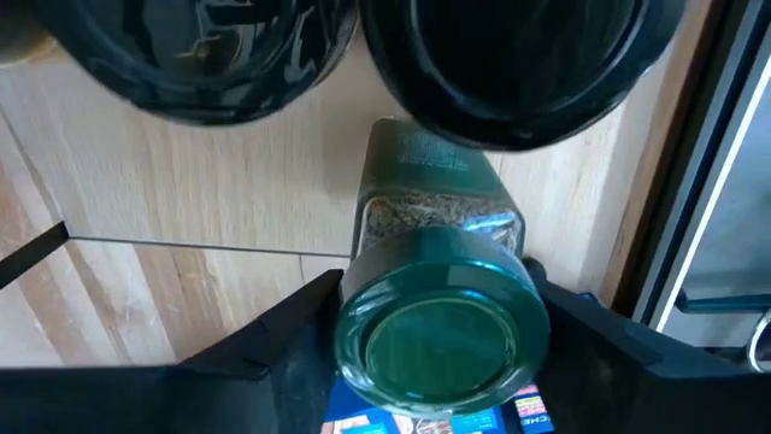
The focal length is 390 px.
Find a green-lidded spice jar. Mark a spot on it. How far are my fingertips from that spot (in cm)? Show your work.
Where the fingertips would meet: pixel (430, 286), depth ~ 10.9 cm
Green-lidded spice jar: pixel (442, 330), depth ~ 7.4 cm
Ahead = object depth - fingertip depth = 7.4 - 10.9 = -3.5 cm
Right of the fingertips ~ -0.1 cm
Down from the fingertips ~ 0.3 cm
Straight-line distance = sqrt(ahead**2 + right**2 + down**2) = sqrt((-3.5)**2 + (-0.1)**2 + 0.3**2) = 3.5 cm
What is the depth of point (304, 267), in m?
0.25
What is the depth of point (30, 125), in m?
0.21
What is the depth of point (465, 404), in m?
0.08
